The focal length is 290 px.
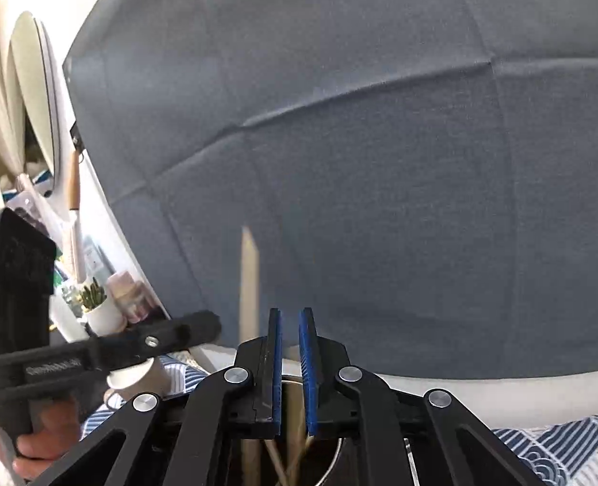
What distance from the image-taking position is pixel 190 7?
20.0 cm

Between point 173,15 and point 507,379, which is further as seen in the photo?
point 507,379

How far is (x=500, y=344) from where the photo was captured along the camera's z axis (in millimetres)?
223

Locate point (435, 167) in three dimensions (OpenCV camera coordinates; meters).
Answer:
(0.096, -0.053, 0.185)

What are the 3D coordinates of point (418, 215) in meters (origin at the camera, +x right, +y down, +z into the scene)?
(0.091, -0.021, 0.209)

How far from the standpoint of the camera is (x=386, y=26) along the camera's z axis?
0.491 ft

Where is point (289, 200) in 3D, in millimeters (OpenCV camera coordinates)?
(-8, -38, 260)

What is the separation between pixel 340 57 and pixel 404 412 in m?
0.21

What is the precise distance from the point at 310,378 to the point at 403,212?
166mm

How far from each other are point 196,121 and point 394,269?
0.771 ft

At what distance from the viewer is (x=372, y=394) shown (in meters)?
0.07

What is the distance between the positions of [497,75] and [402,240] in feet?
0.48

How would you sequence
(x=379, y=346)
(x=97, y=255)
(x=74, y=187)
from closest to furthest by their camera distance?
1. (x=379, y=346)
2. (x=74, y=187)
3. (x=97, y=255)

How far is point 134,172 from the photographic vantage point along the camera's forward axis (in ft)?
1.20

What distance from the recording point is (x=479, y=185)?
174 millimetres

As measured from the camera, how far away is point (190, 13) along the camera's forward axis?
0.20 m

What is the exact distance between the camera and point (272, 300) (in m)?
0.34

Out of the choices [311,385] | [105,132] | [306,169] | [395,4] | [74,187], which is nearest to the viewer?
[311,385]

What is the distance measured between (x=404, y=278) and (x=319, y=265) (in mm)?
83

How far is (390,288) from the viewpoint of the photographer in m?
0.26

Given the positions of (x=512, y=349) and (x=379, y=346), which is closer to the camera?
(x=512, y=349)

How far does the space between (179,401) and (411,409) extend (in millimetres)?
65

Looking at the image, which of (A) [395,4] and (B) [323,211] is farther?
(B) [323,211]
